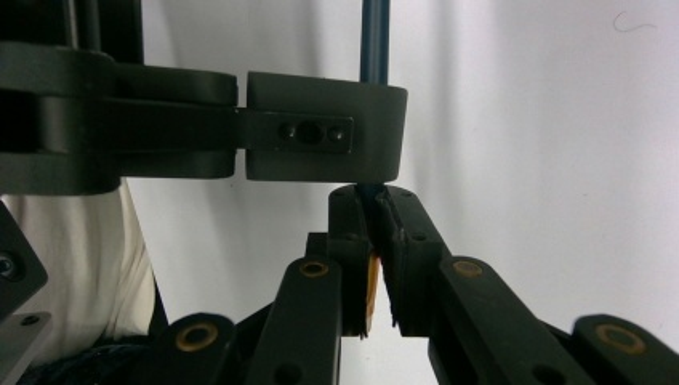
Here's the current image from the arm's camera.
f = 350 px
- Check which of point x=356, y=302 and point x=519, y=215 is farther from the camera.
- point x=519, y=215
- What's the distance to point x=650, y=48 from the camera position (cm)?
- 14.1 cm
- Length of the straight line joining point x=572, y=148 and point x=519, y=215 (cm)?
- 3.7 cm
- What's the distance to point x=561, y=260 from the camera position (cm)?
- 16.7 cm
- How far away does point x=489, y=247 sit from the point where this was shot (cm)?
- 17.1 cm
